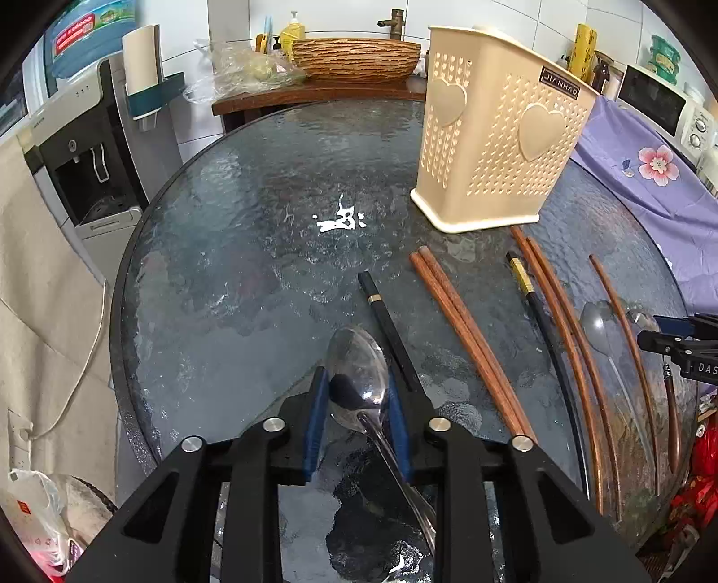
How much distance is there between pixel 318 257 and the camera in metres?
0.186

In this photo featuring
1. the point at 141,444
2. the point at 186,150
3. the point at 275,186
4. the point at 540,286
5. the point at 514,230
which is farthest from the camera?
the point at 186,150

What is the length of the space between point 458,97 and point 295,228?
0.497ft

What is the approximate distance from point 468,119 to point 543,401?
17.7 centimetres

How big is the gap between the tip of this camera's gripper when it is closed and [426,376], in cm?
3.8

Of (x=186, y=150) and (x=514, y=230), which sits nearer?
(x=514, y=230)

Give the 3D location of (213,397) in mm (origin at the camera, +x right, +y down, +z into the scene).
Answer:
(-78, 51, 127)

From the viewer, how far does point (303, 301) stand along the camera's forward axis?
0.541ft

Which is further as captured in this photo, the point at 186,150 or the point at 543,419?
the point at 186,150

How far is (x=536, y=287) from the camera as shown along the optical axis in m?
0.181

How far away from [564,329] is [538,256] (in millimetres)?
72

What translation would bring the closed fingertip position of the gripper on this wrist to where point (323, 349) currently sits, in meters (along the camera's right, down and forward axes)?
(-0.019, -0.009, 0.017)

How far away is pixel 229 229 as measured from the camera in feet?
0.661

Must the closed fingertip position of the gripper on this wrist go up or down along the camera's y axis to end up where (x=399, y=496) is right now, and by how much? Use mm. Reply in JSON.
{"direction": "down", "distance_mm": 56}

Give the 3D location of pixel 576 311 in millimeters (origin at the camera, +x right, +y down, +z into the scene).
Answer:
(176, 8, 171)

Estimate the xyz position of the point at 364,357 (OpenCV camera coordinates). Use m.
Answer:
(0.003, 0.024, 0.117)

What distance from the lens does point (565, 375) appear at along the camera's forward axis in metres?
0.136

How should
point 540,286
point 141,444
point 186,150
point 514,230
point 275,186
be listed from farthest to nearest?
1. point 186,150
2. point 275,186
3. point 514,230
4. point 540,286
5. point 141,444

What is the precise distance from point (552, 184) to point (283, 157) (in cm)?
28.6

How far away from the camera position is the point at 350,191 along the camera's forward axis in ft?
0.772

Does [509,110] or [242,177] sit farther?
[242,177]

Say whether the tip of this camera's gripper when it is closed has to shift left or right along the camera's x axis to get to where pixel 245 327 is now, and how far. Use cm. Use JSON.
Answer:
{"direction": "left", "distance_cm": 6.6}

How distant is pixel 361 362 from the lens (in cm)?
11.6

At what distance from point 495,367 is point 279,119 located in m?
0.457

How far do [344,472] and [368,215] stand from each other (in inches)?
7.18

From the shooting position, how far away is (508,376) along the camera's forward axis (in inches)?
5.53

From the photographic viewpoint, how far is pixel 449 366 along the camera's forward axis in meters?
0.144
